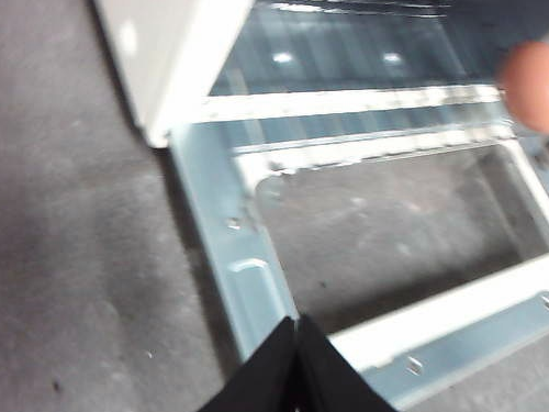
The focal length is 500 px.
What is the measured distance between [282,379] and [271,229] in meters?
0.208

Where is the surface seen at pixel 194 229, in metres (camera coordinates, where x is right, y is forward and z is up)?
(-0.044, 0.280, -0.013)

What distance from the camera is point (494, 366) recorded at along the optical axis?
0.328 metres

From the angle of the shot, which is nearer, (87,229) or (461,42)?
(87,229)

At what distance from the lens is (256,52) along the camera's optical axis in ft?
1.107

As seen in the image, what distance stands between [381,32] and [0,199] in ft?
0.979

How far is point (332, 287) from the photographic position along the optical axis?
11.86 inches

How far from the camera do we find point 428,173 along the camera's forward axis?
382 millimetres

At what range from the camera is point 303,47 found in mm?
356

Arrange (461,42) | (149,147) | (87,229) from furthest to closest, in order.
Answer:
(461,42), (149,147), (87,229)

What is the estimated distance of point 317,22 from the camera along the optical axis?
37.3 centimetres

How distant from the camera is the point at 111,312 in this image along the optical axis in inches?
9.56

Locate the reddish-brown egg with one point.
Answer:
[541,87]

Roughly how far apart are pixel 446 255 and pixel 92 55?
0.266 metres

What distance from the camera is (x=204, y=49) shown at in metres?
0.206

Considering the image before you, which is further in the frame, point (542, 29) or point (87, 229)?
point (542, 29)

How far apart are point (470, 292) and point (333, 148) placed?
12.1 cm

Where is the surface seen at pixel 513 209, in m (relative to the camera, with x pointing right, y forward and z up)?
(0.198, 0.407, -0.003)
